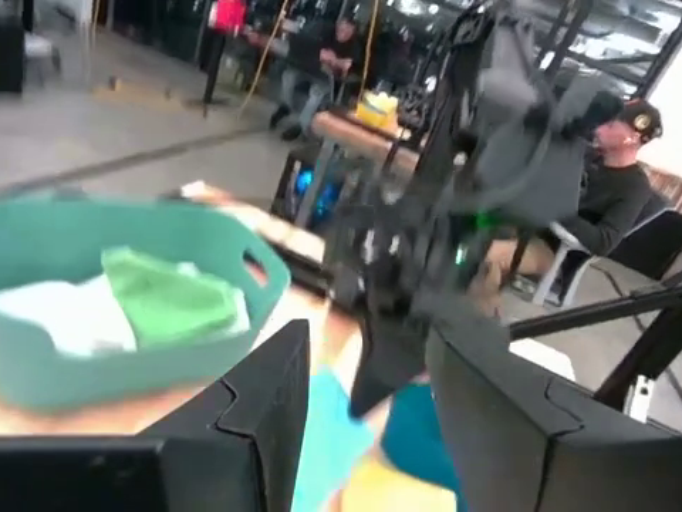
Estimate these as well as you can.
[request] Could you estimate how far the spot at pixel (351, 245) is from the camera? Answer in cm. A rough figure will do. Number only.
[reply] 31
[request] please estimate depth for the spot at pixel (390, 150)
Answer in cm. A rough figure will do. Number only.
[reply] 184
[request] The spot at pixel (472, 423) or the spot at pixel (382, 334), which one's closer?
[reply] spot at pixel (472, 423)
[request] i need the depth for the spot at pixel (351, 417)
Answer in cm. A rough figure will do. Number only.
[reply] 33
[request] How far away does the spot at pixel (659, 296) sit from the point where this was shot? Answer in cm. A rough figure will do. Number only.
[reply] 57
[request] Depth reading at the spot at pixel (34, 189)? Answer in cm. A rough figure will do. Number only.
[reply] 222
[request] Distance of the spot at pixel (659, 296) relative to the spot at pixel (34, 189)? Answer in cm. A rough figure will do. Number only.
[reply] 254
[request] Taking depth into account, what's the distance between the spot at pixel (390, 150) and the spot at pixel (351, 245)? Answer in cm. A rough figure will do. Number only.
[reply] 159
